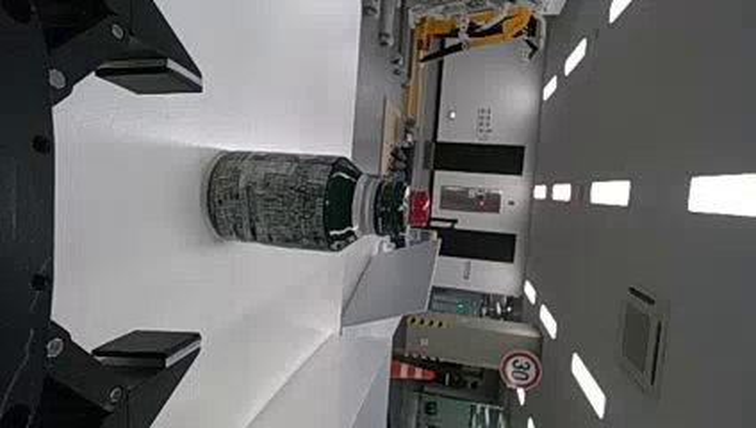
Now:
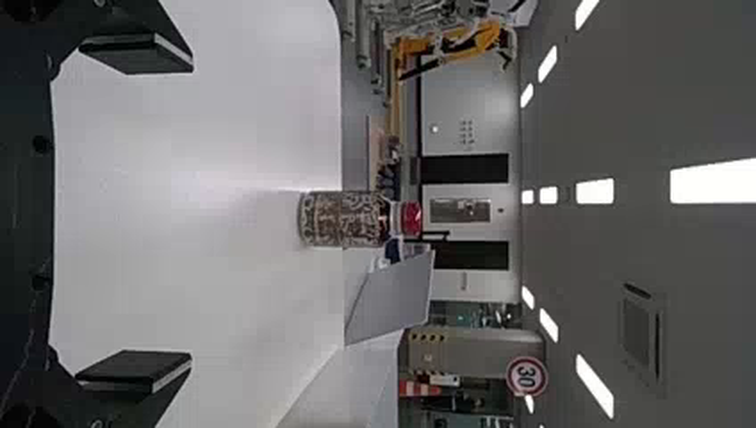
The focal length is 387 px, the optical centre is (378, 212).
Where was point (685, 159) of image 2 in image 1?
[708, 167]
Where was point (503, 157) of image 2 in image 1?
[519, 150]
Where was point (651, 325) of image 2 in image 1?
[652, 331]
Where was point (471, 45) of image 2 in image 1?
[498, 31]
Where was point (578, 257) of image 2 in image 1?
[585, 257]
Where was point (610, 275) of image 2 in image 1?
[616, 278]
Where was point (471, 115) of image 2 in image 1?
[491, 103]
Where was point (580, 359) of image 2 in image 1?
[576, 358]
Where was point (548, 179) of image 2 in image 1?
[563, 175]
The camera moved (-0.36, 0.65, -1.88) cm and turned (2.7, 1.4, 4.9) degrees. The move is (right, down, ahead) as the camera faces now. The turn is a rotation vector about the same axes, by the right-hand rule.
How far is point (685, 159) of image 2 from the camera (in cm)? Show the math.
Match in image 1: (708, 167)
Lens distortion: small
Corrected for the turn = (708, 167) rotated by (-2.7, -1.4, -4.9) degrees = (686, 159)
Shift in x = 686 - 685 = 1 px, too small to triangulate
Depth by eye ≈ 299.4 cm
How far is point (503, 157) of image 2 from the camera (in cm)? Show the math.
Match in image 1: (519, 150)
Lens distortion: small
Corrected for the turn = (519, 150) rotated by (-2.7, -1.4, -4.9) degrees = (503, 158)
Shift in y = 158 - 157 = 1 px, too small to triangulate
Depth by eye ≈ 1040.0 cm
